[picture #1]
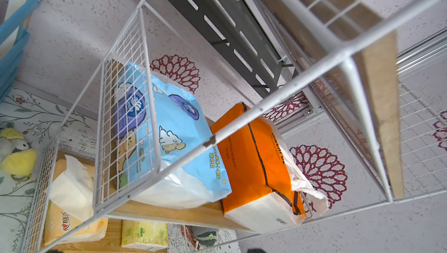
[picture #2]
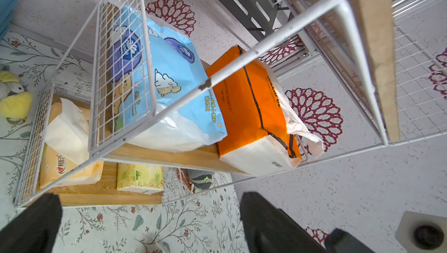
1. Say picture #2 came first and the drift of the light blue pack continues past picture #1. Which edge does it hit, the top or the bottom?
The bottom
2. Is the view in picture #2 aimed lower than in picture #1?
Yes
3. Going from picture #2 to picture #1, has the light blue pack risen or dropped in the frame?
Dropped
